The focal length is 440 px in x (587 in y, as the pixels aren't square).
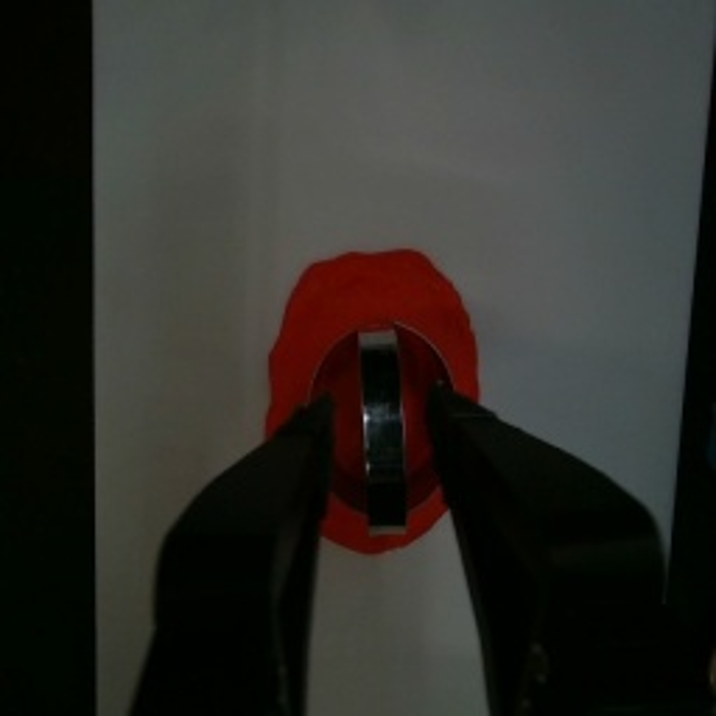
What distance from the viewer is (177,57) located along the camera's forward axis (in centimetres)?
19.6

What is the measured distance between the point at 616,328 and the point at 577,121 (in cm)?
7.3

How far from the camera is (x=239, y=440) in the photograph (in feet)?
0.661

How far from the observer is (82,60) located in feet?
0.642

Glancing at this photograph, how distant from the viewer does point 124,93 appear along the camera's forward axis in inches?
7.72

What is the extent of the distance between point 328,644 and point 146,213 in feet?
0.561

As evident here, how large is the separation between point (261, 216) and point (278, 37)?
61mm

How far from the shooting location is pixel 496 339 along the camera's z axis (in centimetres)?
20.2

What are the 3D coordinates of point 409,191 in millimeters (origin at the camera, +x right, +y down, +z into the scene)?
(22, -56, 199)

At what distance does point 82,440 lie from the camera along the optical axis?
0.200m

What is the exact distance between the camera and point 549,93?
198 millimetres

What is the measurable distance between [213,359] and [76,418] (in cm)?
6.7

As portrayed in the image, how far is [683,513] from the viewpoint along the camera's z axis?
0.205 meters

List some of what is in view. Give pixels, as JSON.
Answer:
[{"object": "dough", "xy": [378, 325]}]

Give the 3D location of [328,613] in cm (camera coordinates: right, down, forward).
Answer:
(-1.5, 9.1, 20.5)
